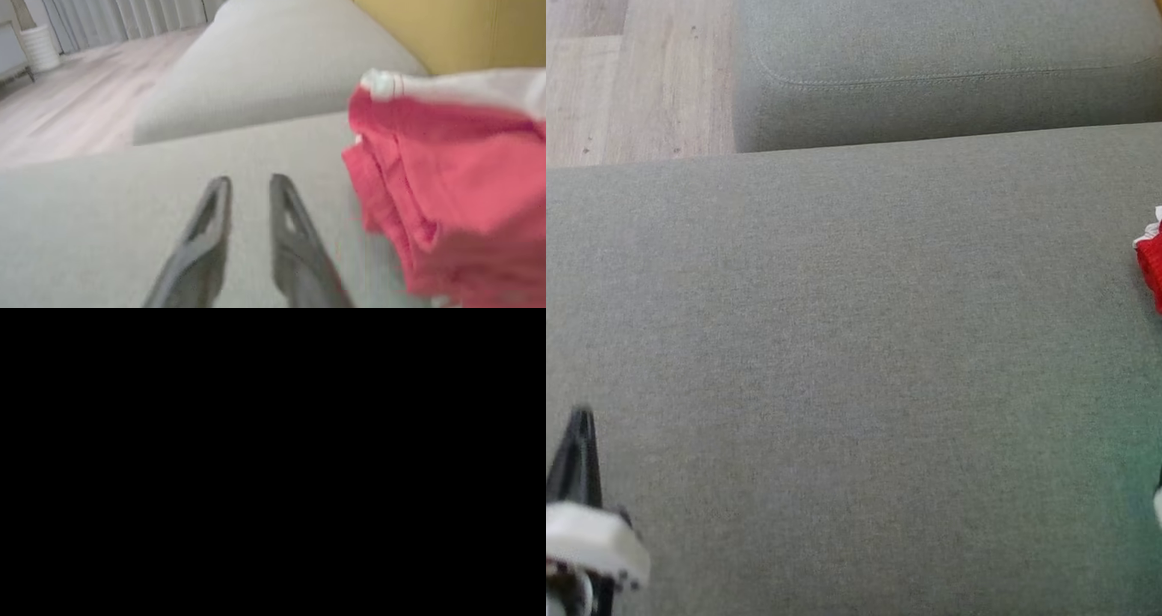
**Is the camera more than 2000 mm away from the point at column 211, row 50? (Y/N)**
N

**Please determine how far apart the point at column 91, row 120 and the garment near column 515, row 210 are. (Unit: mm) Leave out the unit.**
1907

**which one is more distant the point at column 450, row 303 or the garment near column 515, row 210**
point at column 450, row 303

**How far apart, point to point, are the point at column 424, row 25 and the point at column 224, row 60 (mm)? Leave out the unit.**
398

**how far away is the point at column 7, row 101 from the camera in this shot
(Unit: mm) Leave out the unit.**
2480

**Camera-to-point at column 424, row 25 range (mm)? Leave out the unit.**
712

